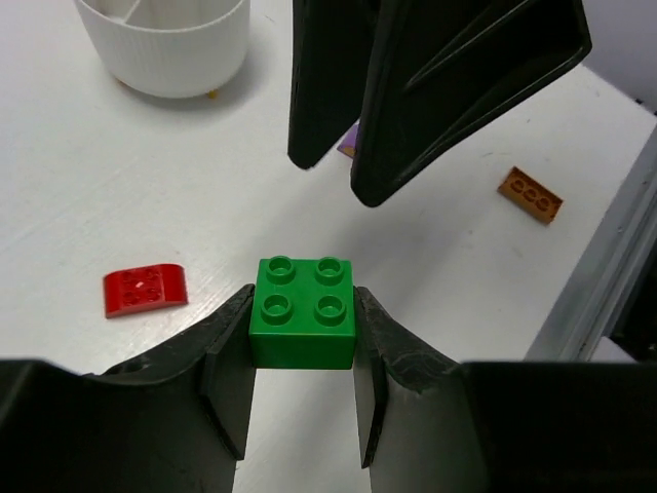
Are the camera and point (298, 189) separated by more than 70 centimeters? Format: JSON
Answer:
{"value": false}
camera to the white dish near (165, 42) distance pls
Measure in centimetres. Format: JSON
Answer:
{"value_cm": 31.7}
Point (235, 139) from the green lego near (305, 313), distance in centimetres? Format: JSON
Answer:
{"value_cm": 31.5}
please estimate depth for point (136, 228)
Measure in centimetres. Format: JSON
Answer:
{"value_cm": 34.6}
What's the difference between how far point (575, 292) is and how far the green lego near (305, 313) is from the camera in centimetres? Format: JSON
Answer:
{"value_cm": 27.9}
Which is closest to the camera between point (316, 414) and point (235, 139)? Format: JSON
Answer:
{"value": "point (316, 414)"}
